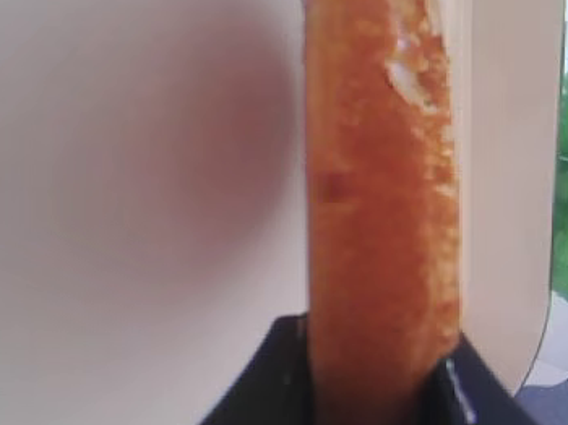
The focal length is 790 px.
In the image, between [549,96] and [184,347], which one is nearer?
[184,347]

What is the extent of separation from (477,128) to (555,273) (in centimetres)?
7.9

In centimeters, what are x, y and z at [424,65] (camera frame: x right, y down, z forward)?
(1.6, -1.7, 8.8)

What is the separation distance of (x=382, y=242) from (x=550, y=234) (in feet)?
0.550

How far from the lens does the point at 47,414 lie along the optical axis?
0.510 feet

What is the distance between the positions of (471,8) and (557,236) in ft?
0.310

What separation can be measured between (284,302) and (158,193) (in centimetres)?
4.9

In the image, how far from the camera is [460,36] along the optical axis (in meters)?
0.218

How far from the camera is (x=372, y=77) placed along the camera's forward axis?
87 millimetres

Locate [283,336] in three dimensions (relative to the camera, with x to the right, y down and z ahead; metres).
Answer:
(0.000, 0.017, 0.109)

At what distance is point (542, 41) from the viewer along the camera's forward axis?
0.213 meters

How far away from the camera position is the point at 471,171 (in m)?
0.240

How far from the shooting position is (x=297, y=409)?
0.307 feet

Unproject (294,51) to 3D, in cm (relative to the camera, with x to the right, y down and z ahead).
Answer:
(0.2, -3.5, 17.0)

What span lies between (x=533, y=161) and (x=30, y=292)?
0.148 meters

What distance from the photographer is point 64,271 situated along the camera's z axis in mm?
148

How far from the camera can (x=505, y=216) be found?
242 millimetres

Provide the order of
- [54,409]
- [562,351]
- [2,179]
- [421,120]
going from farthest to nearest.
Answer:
[562,351], [54,409], [2,179], [421,120]

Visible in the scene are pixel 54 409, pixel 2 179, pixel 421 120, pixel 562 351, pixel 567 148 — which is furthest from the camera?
pixel 562 351

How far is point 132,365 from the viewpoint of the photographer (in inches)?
6.52

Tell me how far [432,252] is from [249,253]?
0.095 metres

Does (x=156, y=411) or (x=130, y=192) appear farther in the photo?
(x=156, y=411)

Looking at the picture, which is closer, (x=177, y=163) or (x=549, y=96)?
(x=177, y=163)
